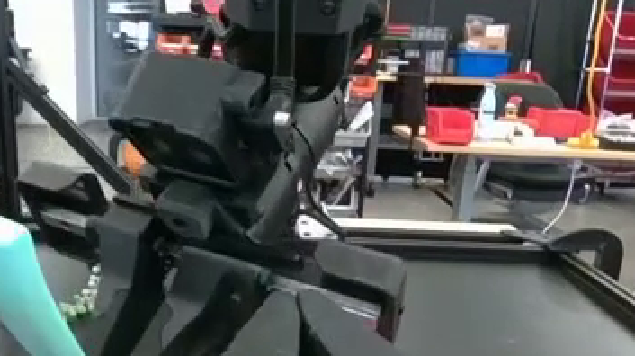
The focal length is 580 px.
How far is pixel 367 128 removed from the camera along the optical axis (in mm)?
2729

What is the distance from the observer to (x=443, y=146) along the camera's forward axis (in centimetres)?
253.1

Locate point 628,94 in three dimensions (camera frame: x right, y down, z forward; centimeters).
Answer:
(218.0, -58.4, 451.8)

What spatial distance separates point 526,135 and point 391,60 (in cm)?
74.6

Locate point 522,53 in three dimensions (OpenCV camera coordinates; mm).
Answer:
(1545, -953, 4806)

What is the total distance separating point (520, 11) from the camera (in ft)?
15.675

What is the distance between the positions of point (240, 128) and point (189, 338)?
0.086 meters

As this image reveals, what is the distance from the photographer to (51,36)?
4701 mm

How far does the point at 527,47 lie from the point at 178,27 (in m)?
3.200

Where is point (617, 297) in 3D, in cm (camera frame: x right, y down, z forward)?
(31.7, 12.9, 66.4)

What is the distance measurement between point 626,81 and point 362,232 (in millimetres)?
4335

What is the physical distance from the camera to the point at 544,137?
2.783 m

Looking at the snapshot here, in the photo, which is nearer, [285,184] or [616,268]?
[285,184]

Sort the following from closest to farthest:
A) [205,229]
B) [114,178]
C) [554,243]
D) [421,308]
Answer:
[205,229] → [421,308] → [114,178] → [554,243]

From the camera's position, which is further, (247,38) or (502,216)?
(502,216)

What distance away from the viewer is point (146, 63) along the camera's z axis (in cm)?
22.8

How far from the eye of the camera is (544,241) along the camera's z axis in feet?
2.667

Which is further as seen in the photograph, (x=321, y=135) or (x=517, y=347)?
(x=517, y=347)

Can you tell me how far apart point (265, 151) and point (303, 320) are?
15.4cm

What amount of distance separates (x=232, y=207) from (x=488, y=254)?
62.0 centimetres

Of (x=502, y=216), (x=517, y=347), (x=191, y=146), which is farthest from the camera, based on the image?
(x=502, y=216)

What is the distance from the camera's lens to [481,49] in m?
4.394

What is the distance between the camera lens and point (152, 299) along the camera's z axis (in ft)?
0.819
